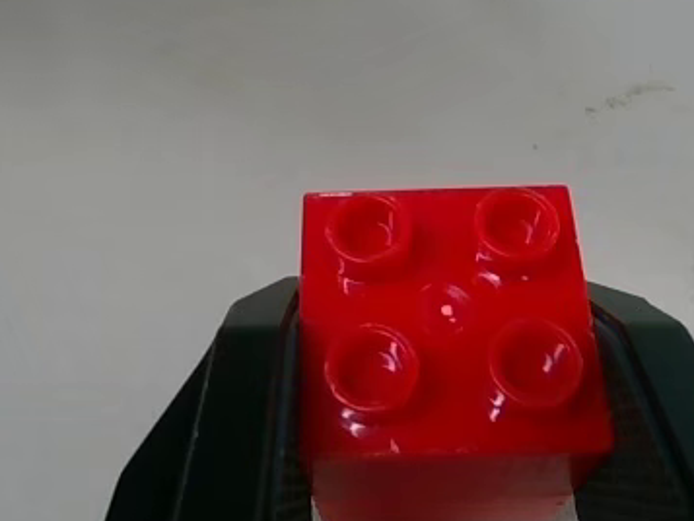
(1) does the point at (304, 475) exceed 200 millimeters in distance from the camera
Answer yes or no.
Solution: no
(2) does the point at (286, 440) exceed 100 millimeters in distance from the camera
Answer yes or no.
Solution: no
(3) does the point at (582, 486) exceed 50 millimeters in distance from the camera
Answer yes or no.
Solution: yes
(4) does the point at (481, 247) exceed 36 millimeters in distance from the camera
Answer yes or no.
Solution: yes
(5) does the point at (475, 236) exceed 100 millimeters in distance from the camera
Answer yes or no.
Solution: no
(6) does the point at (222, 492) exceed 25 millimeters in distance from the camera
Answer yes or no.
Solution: yes
